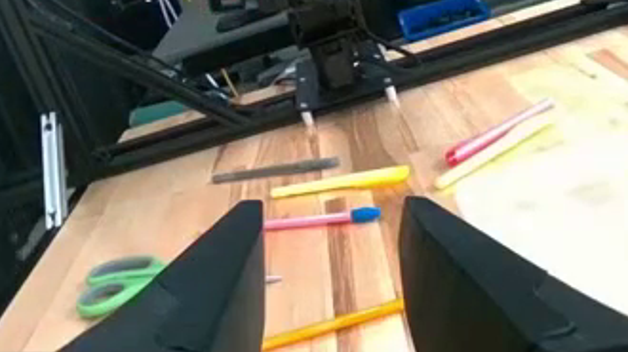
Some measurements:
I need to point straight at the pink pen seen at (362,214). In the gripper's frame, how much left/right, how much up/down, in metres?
0.066 metres to the right, 0.203 metres down

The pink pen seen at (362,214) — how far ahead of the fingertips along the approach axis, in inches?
14.2 inches

